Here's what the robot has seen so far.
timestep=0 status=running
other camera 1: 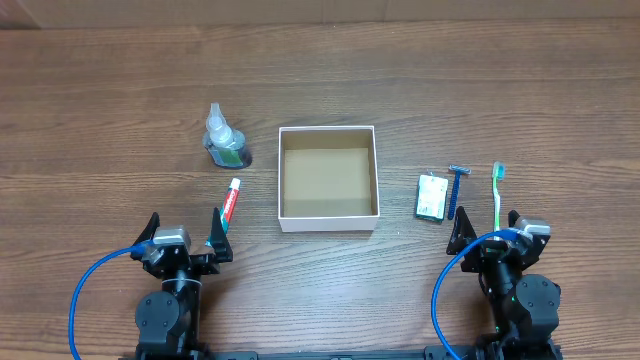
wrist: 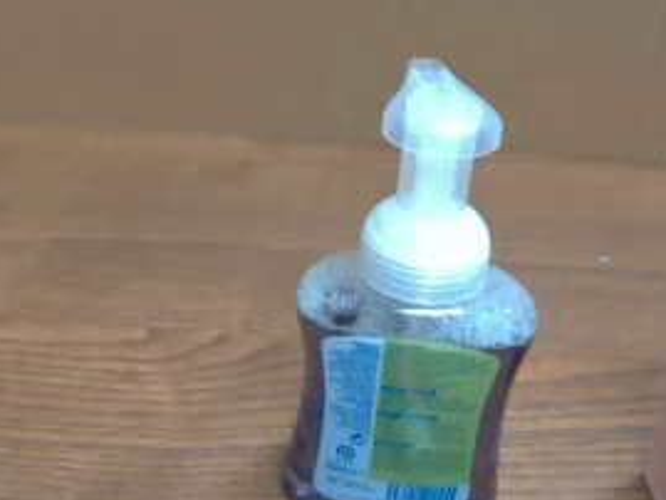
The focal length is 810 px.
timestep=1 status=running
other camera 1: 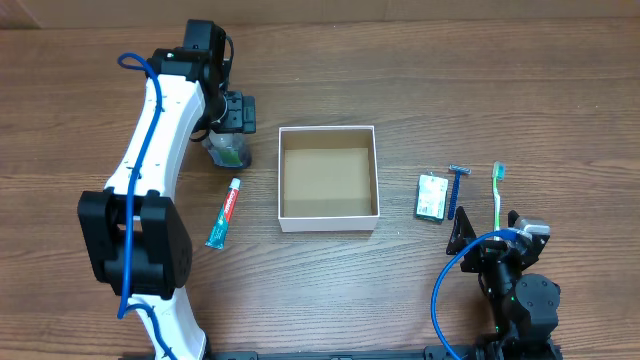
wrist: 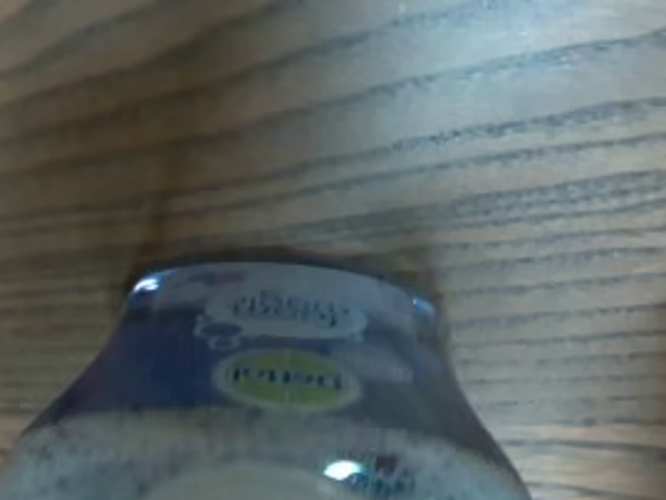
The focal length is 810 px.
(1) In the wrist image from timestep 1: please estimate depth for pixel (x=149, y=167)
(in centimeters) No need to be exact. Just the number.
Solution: 20
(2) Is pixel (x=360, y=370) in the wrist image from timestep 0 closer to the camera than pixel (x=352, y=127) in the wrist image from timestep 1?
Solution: No.
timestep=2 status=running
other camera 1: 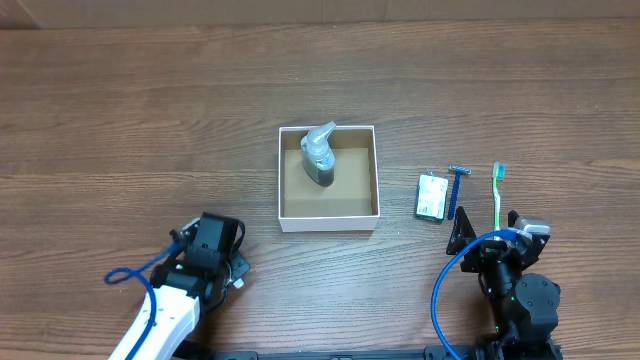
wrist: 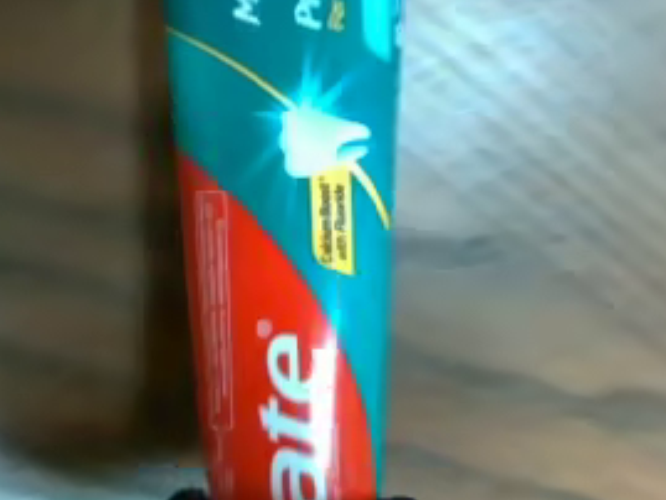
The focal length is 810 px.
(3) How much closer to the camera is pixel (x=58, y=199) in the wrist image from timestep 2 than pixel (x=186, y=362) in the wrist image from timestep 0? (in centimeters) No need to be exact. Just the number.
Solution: 29
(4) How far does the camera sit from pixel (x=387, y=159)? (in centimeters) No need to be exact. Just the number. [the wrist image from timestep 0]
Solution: 61
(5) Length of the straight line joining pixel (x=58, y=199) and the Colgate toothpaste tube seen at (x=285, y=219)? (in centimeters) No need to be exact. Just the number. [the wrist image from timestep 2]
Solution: 3
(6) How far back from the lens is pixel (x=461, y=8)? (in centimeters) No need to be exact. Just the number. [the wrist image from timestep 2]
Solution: 10
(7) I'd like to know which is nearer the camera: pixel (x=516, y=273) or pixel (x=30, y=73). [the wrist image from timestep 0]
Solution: pixel (x=516, y=273)
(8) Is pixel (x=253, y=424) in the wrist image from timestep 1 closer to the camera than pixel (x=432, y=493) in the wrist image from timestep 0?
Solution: Yes.
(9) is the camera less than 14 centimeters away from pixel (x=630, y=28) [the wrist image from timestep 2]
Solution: Yes.
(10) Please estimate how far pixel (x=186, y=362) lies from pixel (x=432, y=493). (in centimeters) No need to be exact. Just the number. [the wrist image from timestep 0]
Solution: 15
